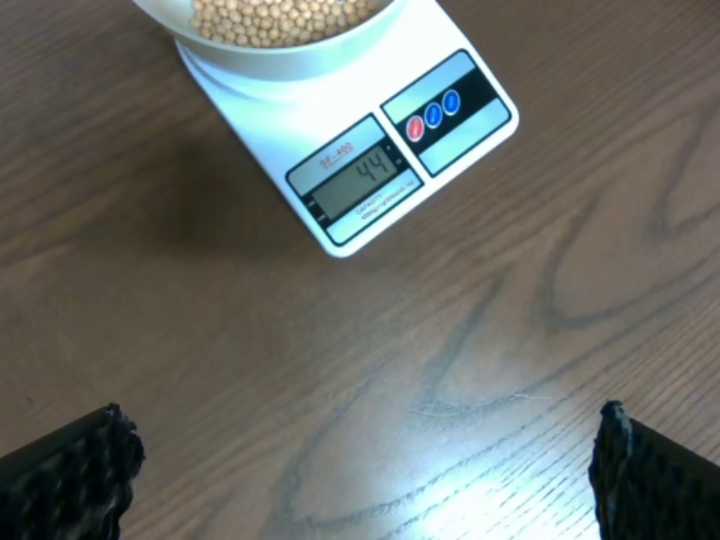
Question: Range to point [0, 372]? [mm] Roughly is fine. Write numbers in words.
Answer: two hundred ninety-five millimetres

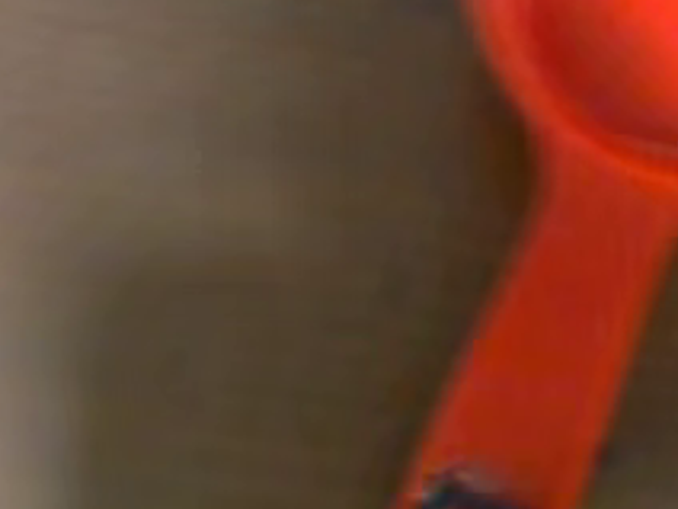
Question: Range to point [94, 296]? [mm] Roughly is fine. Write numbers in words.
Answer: one hundred fifty-five millimetres

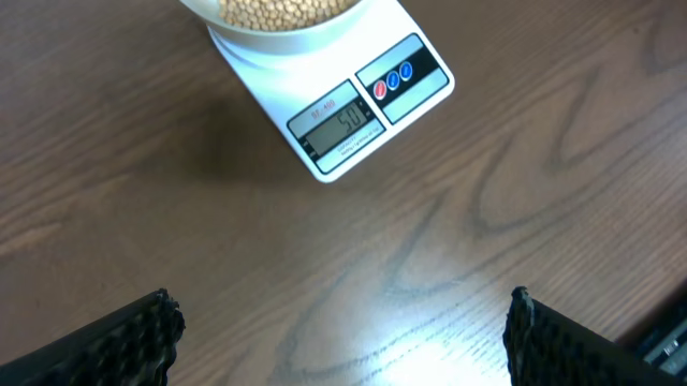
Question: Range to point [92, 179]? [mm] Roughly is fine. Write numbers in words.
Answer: two hundred ninety-nine millimetres

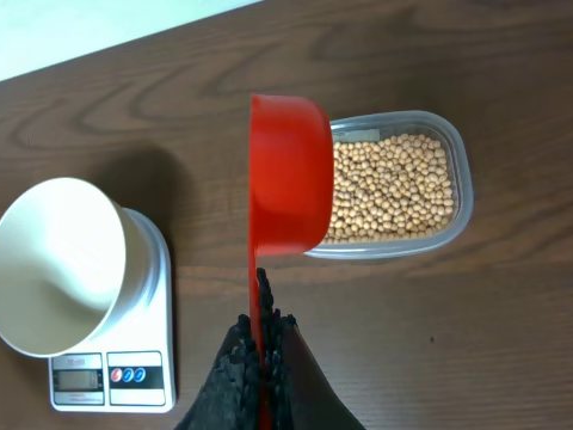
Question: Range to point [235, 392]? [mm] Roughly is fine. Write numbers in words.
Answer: sixty-three millimetres

